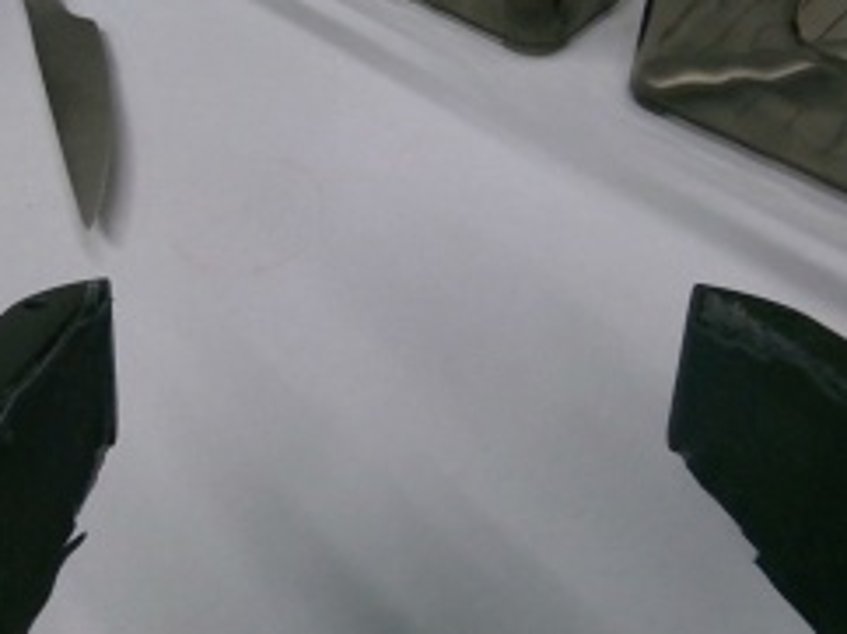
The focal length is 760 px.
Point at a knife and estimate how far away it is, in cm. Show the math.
Position in the image: (68, 36)
Edges: (37, 51), (98, 35)
Apparent span = √((98 - 37)² + (51 - 35)²) = 63 px
Actual span ≈ 2.0 cm
Depth = focal length × actual span / apparent span = 760 × 2.0 / 63 = 24.1 cm
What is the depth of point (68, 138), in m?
0.208
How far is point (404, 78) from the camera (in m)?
0.214
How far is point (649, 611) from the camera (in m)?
0.121
